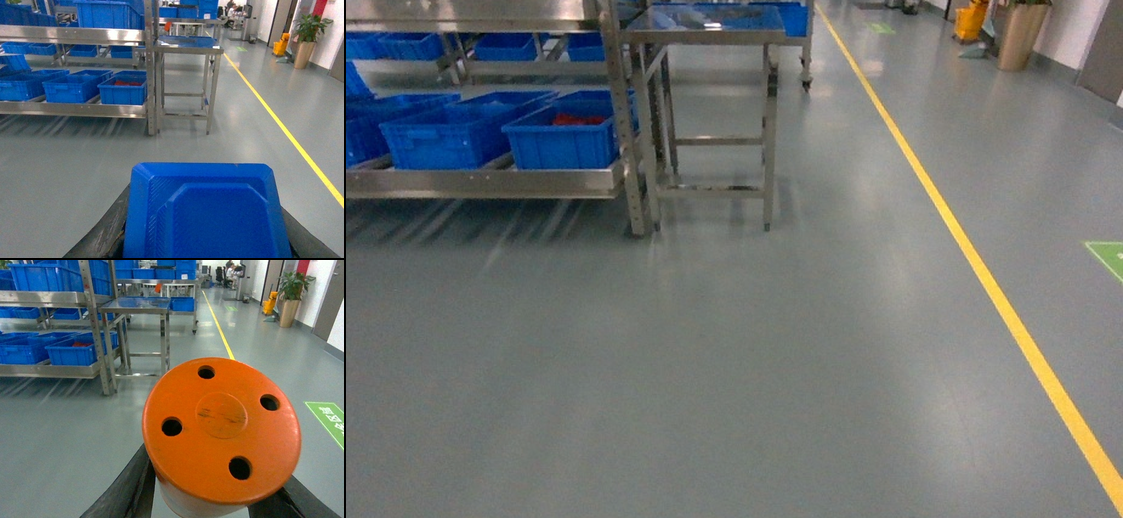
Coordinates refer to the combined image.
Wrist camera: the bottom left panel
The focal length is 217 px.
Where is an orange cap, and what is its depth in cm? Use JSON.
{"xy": [221, 421], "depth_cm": 6.3}
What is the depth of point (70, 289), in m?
1.487
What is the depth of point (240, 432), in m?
0.064
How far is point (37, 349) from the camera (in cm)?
174.5
